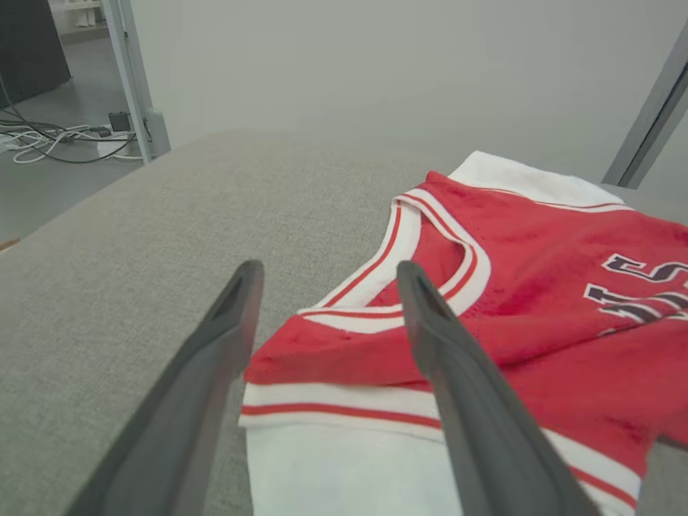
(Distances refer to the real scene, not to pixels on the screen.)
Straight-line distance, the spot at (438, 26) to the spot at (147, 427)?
Straight line: 66.8 cm.
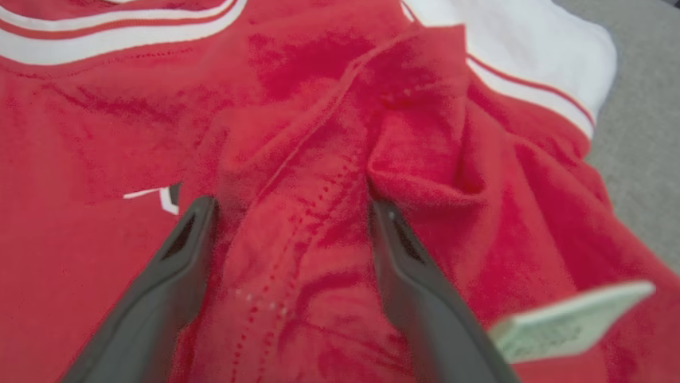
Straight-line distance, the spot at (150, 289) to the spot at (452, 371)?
Straight line: 5.6 cm.
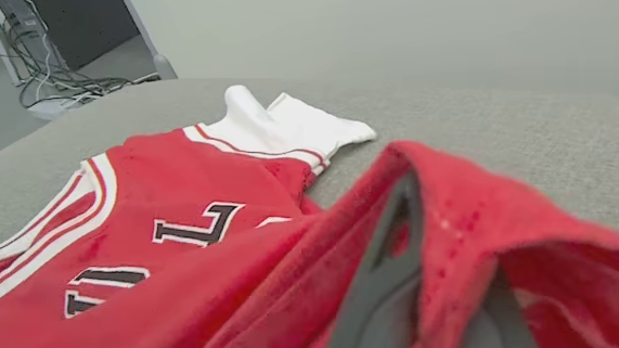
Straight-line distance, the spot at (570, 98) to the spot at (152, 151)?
Straight line: 29.9 cm.
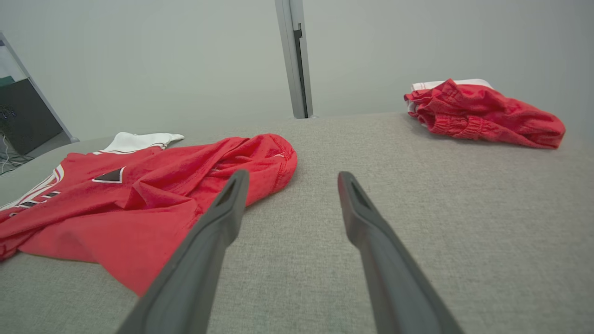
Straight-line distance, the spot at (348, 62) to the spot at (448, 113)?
Straight line: 39.4 cm.
